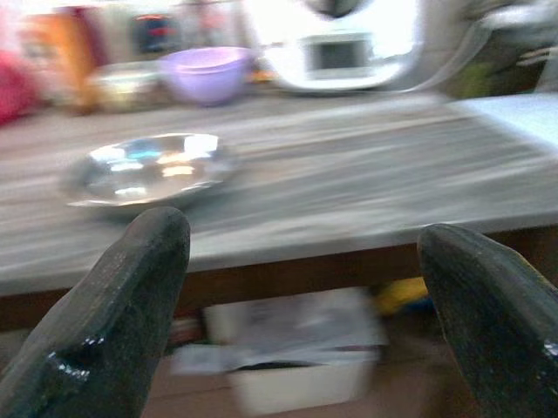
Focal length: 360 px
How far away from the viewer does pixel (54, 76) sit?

I'd say 574 mm.

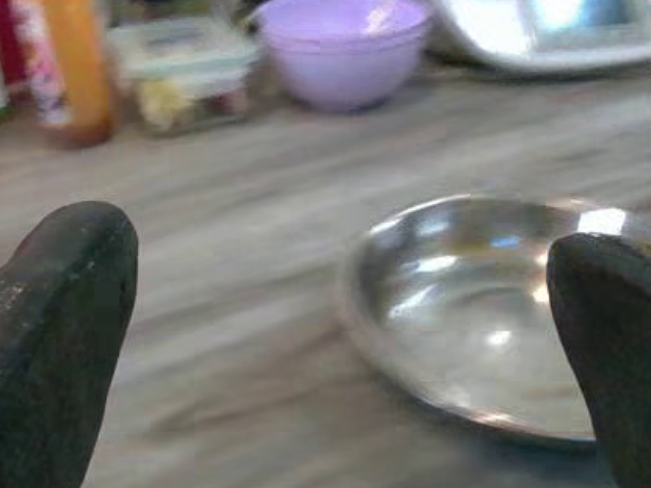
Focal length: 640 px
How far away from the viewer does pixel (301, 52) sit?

I'd say 483 mm.

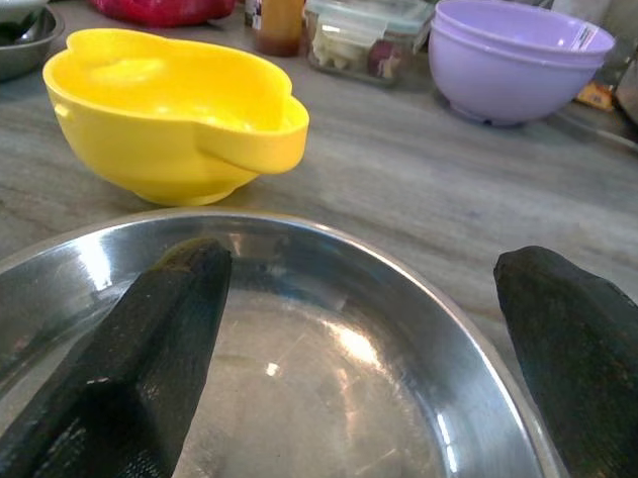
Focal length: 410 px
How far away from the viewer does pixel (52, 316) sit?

I'd say 127 mm.

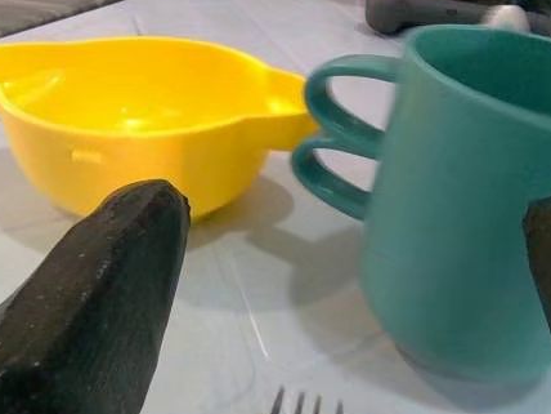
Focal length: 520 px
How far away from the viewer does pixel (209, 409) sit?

I'd say 151 mm.

